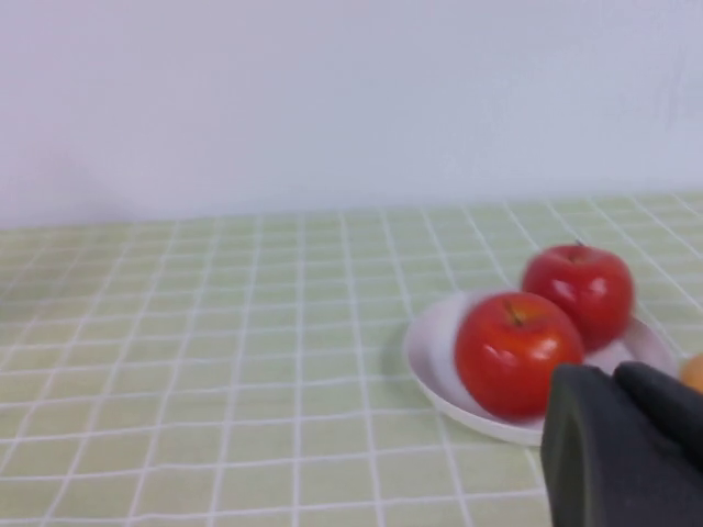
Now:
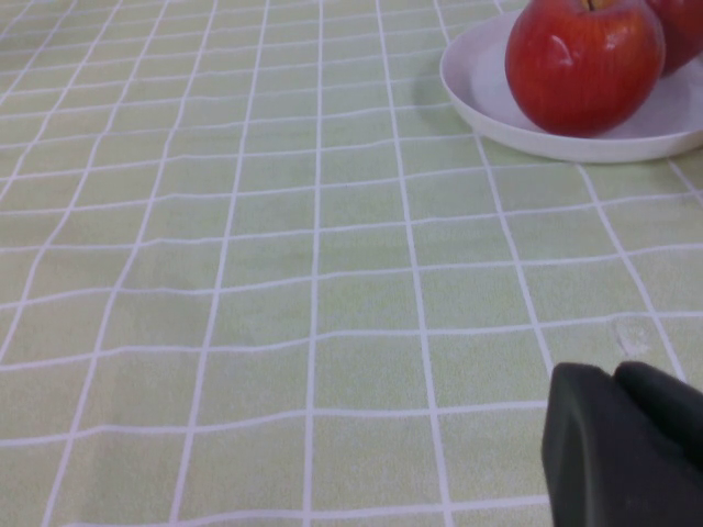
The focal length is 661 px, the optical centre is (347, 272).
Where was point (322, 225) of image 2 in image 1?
[301, 502]
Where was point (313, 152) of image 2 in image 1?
[293, 421]
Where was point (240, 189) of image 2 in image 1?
[225, 460]
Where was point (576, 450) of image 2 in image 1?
on the gripper
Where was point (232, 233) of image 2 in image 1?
[218, 508]
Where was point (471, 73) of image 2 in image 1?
[431, 347]
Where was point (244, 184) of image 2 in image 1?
[229, 455]
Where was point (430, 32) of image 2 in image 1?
[395, 302]
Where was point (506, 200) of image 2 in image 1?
[464, 481]
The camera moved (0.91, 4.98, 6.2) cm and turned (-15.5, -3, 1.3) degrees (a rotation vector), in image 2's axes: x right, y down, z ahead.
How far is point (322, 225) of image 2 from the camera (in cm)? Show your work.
Match in image 1: (301, 502)
Lens distortion: small
With the camera's turn undone = (301, 502) rotated by (15.5, 3, -1.3) degrees = (340, 315)
Disparity in y = 315 - 225 = 90 px
Pixels from centre = 315 - 272 = 43 px
Depth = (focal length * move down - pixels from centre * move ahead) / disparity = (661 * 4.98 - 43 * 6.2) / 90 = (3291.78 - 266.6) / 90 = 3025.18 / 90 = 33.6 cm
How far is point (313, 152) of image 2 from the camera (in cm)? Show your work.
Match in image 1: (293, 421)
Lens distortion: small
With the camera's turn undone = (293, 421) rotated by (15.5, 3, -1.3) degrees = (330, 240)
Disparity in y = 240 - 152 = 88 px
Pixels from centre = 240 - 272 = -32 px
Depth = (focal length * move down - pixels from centre * move ahead) / disparity = (661 * 4.98 - (-32) * 6.2) / 88 = (3291.78 - (-198.4)) / 88 = 3490.18 / 88 = 39.7 cm
